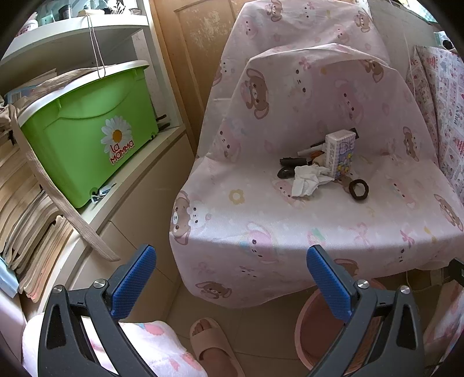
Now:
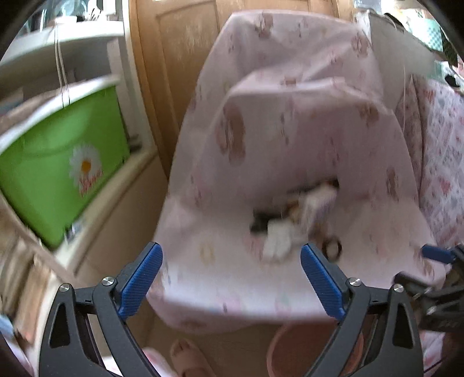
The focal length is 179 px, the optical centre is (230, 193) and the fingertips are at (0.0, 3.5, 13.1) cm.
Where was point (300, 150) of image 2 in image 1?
[317, 102]
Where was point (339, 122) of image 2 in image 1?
[348, 76]
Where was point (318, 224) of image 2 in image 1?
[343, 169]
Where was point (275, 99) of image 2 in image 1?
[290, 57]
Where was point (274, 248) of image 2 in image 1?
[302, 187]
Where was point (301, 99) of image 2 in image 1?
[311, 56]
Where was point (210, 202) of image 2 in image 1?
[239, 153]
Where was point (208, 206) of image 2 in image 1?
[237, 157]
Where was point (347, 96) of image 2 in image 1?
[351, 52]
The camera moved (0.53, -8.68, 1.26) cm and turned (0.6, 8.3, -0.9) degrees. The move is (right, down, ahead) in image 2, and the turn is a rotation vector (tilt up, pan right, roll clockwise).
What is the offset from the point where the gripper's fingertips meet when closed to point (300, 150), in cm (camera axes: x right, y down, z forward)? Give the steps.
Match in image 1: (317, 102)
Lens distortion: too large to triangulate
Depth by eye ≈ 26.9 cm
Right of the camera ≈ 11.3 cm
Down from the camera ≈ -6.9 cm
Offset = (right, down, depth) - fingertips = (11.3, -6.9, 26.9) - (0.0, 3.5, 13.1) = (11.3, -10.4, 13.8) cm
Is that point where the fingertips would close? no
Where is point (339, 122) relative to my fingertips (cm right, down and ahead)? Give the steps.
Match in image 1: (348, 76)
Lens distortion: too large to triangulate
Depth by eye ≈ 22.8 cm
Right of the camera ≈ 17.3 cm
Down from the camera ≈ -11.2 cm
Offset = (right, down, depth) - fingertips = (17.3, -11.2, 22.8) - (0.0, 3.5, 13.1) = (17.3, -14.7, 9.7) cm
Is that point where the fingertips would close? no
